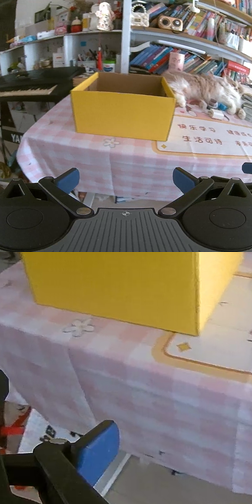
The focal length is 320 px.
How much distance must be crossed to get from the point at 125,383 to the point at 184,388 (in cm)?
6.9

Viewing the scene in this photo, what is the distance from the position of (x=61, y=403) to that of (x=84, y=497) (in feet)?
1.333

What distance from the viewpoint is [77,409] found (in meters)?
0.447

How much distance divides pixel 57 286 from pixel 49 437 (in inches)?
25.86

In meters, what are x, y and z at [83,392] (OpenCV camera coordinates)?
(-0.053, 0.018, 0.405)

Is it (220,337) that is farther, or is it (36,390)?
(36,390)

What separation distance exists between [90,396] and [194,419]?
14.3 centimetres

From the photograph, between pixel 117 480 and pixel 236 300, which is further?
pixel 117 480

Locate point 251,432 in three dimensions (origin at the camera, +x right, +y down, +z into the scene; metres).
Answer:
(0.114, 0.052, 0.284)

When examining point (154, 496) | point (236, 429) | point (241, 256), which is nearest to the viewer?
point (236, 429)

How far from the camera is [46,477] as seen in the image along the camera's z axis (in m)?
0.079

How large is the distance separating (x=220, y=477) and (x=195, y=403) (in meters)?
0.136

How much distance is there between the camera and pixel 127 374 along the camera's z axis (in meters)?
0.329

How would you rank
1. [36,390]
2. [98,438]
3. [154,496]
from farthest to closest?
[154,496]
[36,390]
[98,438]

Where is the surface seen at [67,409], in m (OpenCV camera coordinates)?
(-0.086, 0.046, 0.470)

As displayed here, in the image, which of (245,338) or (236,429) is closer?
(236,429)

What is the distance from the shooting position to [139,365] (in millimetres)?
316

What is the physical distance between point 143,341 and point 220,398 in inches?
4.14

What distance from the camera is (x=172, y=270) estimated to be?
287 millimetres

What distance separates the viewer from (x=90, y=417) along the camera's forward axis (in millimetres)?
444

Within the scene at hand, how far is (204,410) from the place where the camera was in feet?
0.979

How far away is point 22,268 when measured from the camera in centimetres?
53.5

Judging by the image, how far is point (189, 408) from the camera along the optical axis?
30.8cm
